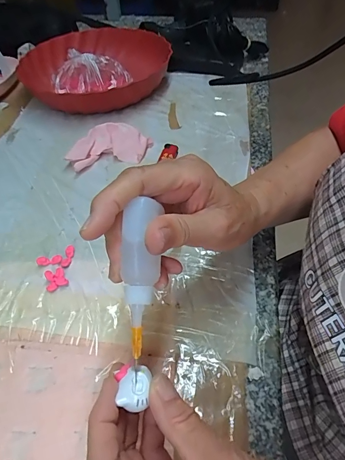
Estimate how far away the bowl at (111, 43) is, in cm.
53.4
